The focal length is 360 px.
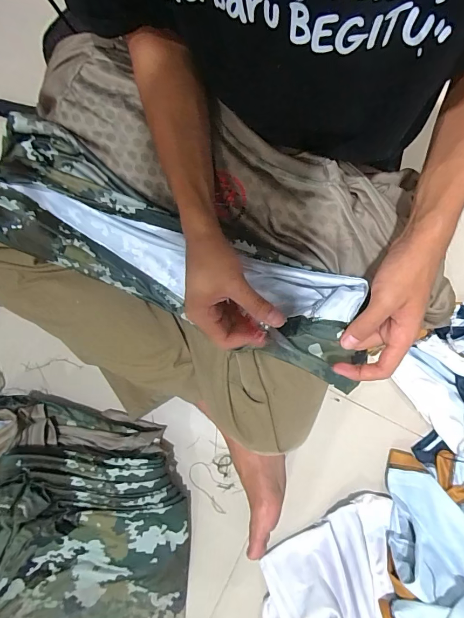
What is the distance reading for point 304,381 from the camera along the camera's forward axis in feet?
1.445

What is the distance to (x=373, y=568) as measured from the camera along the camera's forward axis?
49.8cm

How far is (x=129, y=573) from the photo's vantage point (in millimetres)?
528

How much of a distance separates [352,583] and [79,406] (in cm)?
47.0

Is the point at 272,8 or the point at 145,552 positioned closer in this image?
the point at 272,8

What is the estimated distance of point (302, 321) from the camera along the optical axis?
38.2cm

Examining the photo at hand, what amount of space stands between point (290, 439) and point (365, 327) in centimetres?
17.3

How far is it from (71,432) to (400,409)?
0.508m

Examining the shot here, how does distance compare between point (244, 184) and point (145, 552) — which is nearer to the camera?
point (244, 184)

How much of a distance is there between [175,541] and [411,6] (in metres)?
0.650

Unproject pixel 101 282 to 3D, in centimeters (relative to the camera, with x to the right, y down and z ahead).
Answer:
(-17.9, -3.6, 50.1)

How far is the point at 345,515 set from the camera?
534mm

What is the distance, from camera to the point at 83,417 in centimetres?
56.5

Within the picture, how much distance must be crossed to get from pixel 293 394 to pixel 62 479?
1.069 feet

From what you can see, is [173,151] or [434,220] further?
[173,151]

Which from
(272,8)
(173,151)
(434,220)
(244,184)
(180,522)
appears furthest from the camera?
(180,522)

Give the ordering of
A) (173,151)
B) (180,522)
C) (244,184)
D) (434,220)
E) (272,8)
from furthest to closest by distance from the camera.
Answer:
(180,522)
(244,184)
(173,151)
(434,220)
(272,8)

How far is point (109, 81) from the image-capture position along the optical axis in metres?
0.437

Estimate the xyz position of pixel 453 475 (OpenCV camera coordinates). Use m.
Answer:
(0.323, 0.242, 0.533)

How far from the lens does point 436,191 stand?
0.323 metres

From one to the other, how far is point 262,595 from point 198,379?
343 mm

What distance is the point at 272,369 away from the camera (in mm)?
439

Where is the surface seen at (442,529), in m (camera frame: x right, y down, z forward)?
(0.288, 0.302, 0.503)
